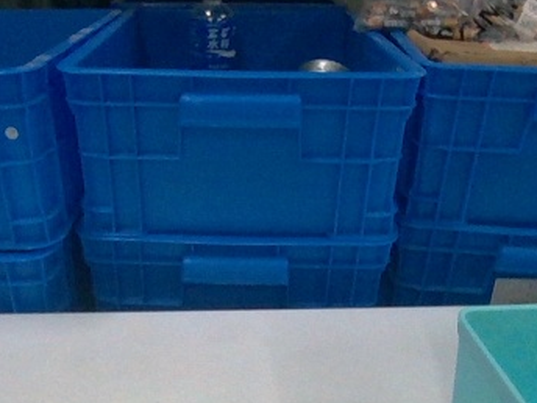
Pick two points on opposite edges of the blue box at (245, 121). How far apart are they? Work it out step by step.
Actual size ≈ 28.8 cm
Endpoints: (77, 121), (405, 121)
Size in pixels = 405 − 77 = 328 px
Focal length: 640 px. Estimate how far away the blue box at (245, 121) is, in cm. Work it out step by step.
Distance = focal length × actual size / size in pixels = 640 × 28.8 / 328 = 56.2 cm
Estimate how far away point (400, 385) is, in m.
0.50
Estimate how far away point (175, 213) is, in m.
0.60
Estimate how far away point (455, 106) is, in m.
0.59
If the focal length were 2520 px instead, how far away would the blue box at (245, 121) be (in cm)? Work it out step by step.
Distance = focal length × actual size / size in pixels = 2520 × 28.8 / 328 = 221.3 cm
